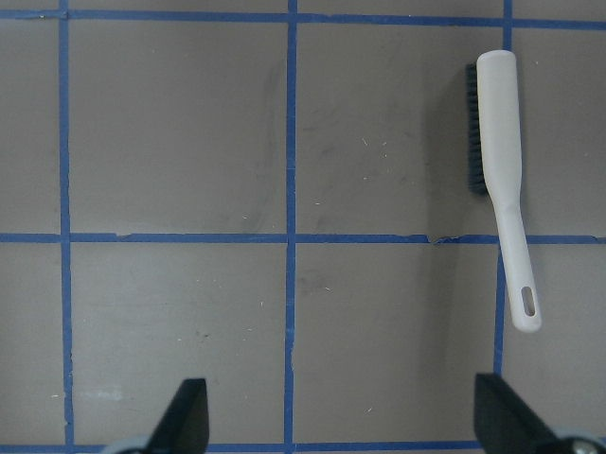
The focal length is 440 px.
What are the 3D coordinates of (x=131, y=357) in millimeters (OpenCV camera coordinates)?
(-192, 143, 487)

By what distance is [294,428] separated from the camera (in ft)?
1.637

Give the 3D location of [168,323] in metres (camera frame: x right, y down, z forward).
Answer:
(-0.151, 0.106, 0.486)

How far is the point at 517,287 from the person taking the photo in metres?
0.414

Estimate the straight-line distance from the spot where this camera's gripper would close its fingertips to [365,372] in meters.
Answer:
0.357

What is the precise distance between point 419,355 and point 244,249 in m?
0.231

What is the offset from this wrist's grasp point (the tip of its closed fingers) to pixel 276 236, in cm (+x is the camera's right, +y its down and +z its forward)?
(-4.2, -4.9, 32.4)

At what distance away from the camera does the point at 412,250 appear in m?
0.490

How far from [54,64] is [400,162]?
0.384 meters

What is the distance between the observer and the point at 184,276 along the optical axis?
483 mm

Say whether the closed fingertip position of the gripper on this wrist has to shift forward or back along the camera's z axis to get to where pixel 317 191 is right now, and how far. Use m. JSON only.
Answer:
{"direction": "forward", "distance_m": 0.322}

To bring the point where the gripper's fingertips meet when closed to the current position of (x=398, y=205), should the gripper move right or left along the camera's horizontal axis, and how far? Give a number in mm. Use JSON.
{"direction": "right", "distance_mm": 92}

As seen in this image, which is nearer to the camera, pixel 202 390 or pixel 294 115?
pixel 202 390

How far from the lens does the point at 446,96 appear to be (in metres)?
0.480

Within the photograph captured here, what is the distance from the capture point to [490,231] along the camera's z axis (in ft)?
1.613

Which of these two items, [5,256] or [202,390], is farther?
[5,256]

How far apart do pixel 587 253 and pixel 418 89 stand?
0.268 meters

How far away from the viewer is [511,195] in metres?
0.431

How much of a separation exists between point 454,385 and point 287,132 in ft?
1.125

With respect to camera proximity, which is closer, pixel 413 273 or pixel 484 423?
pixel 484 423

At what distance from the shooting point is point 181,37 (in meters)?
0.466

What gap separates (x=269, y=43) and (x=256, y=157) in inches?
4.79

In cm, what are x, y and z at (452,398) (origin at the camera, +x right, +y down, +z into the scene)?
(17.0, 19.5, 50.3)

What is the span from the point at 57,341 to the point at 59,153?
0.676 ft

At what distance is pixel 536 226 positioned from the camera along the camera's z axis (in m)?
0.493
